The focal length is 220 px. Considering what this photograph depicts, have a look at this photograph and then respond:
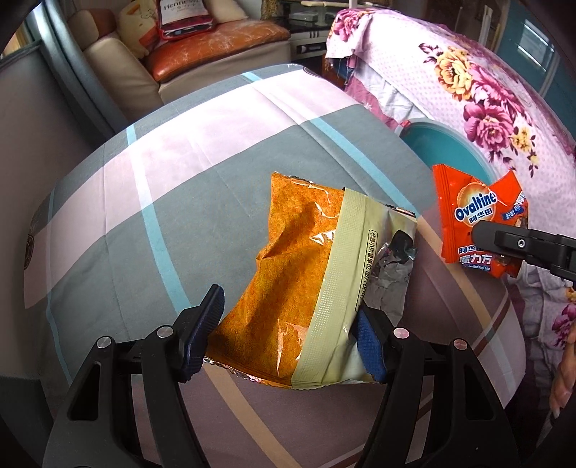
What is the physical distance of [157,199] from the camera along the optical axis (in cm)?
20.1

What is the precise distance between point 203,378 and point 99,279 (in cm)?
14.9

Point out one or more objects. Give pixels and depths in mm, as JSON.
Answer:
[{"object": "checked bed sheet", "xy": [173, 187], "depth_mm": 204}, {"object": "bin", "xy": [439, 144], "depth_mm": 334}, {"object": "red Ovaltine wrapper", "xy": [468, 212], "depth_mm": 105}, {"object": "crinkled orange snack bag", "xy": [288, 259], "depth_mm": 107}]

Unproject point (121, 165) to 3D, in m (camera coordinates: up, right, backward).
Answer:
(0.094, -0.216, -0.231)

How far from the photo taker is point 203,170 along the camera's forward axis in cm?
21.0

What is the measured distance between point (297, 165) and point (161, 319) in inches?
7.25

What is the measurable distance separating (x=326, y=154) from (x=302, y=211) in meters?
0.113

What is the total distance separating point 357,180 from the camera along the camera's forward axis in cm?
19.3

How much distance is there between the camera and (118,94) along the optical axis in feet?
1.754

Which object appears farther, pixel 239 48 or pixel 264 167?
pixel 239 48

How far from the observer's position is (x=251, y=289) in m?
0.100

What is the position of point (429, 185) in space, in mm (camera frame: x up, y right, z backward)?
(50, 152, -188)

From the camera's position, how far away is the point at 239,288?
161mm

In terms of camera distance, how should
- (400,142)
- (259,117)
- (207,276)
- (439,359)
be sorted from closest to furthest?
(439,359), (207,276), (400,142), (259,117)

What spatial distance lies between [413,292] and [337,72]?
760 mm

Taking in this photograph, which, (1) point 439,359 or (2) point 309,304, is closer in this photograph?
(1) point 439,359

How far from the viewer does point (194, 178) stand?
20.6cm

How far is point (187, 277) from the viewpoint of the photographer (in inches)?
6.56
